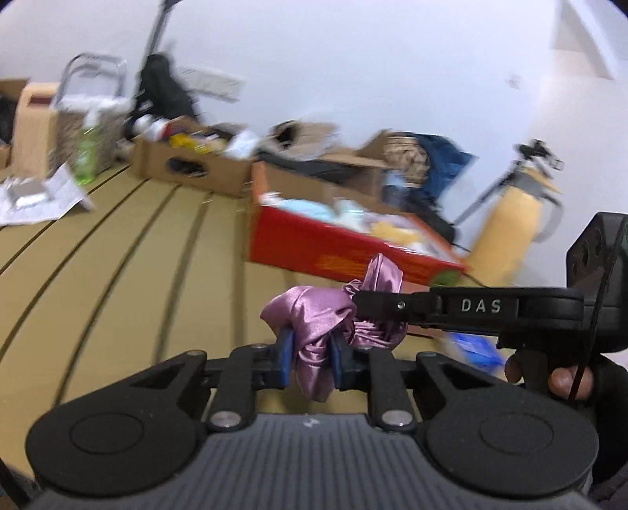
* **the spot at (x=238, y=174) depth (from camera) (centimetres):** 47.4
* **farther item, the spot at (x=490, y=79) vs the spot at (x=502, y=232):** spot at (x=490, y=79)
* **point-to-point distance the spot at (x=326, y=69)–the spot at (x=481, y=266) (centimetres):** 85.6
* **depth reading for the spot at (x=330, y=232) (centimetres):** 32.4
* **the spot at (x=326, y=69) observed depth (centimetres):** 91.4
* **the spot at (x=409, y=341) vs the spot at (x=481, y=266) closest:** spot at (x=409, y=341)
